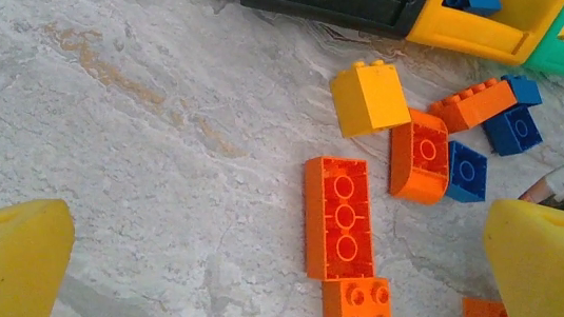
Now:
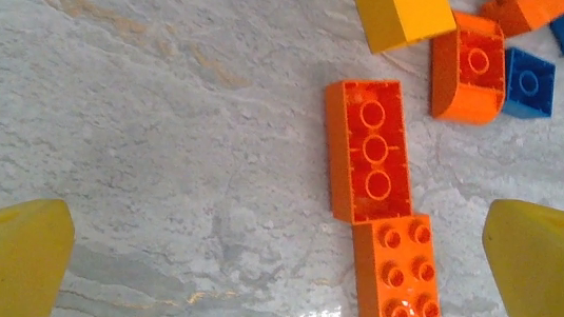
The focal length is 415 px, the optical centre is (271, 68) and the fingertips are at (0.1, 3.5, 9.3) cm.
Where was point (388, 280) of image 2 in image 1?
out of view
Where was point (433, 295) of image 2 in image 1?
out of view
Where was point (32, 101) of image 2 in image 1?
[63, 153]
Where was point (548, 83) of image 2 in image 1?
[482, 173]
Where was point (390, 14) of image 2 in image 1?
[360, 105]
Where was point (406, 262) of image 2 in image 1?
out of view
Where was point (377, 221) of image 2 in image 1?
[346, 280]
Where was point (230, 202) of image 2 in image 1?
[221, 257]
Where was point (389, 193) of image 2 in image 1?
[355, 256]
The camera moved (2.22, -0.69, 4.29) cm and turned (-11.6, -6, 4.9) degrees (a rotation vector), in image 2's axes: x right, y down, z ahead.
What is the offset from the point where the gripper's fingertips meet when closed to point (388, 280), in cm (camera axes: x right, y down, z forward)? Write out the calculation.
Same point in image 1: out of view, so can't triangulate
Estimated depth ≈ 18.0 cm
Right of the camera = (x - centre x) × depth / focal length = (388 - 271) × 18.0 / 415 = 5.1 cm
Down from the camera = (y - centre y) × depth / focal length = (280 - 68) × 18.0 / 415 = 9.2 cm
From the fingertips = (right, down, depth) - fingertips = (5.1, 9.2, 18.0) - (0.1, 3.5, 9.3) = (5.0, 5.7, 8.7) cm
Between the fingers? no
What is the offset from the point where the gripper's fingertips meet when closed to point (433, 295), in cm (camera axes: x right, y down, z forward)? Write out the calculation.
Same point in image 1: out of view, so can't triangulate
Estimated depth ≈ 18.8 cm
Right of the camera = (x - centre x) × depth / focal length = (433 - 271) × 18.8 / 415 = 7.3 cm
Down from the camera = (y - centre y) × depth / focal length = (295 - 68) × 18.8 / 415 = 10.3 cm
From the fingertips = (right, down, depth) - fingertips = (7.3, 10.3, 18.8) - (0.1, 3.5, 9.3) = (7.2, 6.8, 9.5) cm
Between the fingers? no
